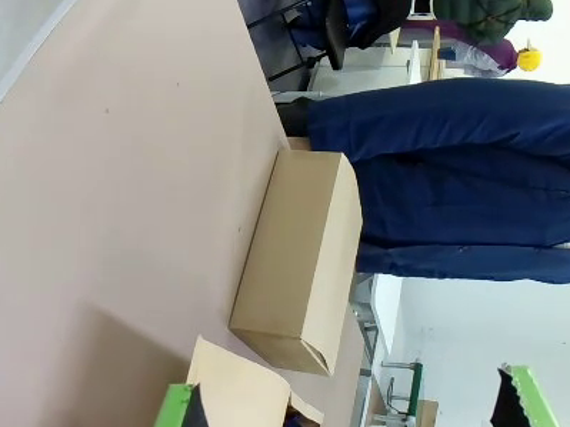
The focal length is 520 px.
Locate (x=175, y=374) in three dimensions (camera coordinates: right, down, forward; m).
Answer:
(-0.103, 0.147, 0.455)

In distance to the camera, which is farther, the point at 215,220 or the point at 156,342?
the point at 215,220

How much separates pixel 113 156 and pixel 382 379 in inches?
88.68

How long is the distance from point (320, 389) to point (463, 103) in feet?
1.883

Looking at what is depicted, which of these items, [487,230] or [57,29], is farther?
[487,230]

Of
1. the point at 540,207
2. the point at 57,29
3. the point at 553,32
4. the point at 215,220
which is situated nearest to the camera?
the point at 57,29

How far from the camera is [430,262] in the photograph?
963 millimetres

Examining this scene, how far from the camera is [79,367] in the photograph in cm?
33.5

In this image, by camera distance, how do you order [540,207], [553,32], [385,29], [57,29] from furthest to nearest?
1. [553,32]
2. [385,29]
3. [540,207]
4. [57,29]

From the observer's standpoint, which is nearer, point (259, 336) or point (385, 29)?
point (259, 336)

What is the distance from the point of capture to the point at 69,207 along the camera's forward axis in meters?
0.324

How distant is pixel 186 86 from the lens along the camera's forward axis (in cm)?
44.9

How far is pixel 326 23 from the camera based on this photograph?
7.236 feet

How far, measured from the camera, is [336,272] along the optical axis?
0.643m

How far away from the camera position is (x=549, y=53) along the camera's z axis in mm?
3105

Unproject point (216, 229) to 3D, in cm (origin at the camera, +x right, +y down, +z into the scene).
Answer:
(-6.9, 1.5, 51.9)

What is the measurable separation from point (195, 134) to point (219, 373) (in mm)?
218

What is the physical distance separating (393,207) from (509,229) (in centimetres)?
21.6

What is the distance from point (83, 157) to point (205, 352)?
0.515ft

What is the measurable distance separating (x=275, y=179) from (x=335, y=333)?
0.695ft

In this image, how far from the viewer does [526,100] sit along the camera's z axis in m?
0.793

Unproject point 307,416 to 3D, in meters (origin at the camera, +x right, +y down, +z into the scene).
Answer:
(0.025, 0.243, 0.590)

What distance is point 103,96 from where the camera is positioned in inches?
13.67
